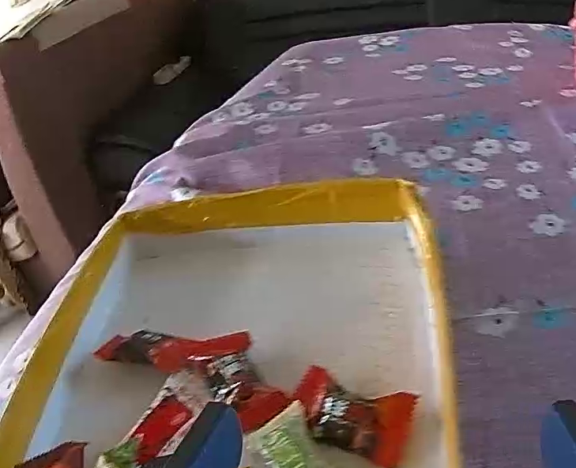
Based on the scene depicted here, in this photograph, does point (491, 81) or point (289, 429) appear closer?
point (289, 429)

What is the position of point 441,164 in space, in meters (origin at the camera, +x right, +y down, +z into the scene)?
(0.127, -0.060, 0.392)

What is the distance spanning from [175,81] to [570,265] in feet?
4.946

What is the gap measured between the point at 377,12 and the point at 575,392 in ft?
4.839

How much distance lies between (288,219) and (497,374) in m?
0.178

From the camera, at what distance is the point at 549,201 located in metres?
0.320

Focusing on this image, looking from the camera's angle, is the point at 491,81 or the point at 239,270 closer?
the point at 239,270

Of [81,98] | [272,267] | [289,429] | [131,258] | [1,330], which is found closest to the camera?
[289,429]

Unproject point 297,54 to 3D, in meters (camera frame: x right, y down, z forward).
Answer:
(0.006, -0.280, 0.729)

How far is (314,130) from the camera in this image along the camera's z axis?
483 millimetres

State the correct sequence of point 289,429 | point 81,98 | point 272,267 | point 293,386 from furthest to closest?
point 81,98 > point 272,267 > point 293,386 > point 289,429

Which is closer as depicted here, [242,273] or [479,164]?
[242,273]

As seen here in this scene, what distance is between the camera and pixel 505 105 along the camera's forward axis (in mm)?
463

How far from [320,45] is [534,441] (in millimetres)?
687

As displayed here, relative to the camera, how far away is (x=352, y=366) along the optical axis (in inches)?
9.81

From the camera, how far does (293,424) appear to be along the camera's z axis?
0.704 ft

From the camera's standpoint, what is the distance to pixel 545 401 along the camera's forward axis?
205 mm

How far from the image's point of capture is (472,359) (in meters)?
0.237

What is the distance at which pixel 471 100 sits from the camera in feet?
1.584

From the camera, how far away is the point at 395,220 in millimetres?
324

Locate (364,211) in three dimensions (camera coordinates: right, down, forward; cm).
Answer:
(5.2, -1.5, 32.9)

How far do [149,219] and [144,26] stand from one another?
4.734ft

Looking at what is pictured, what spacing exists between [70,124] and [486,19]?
1.281 m
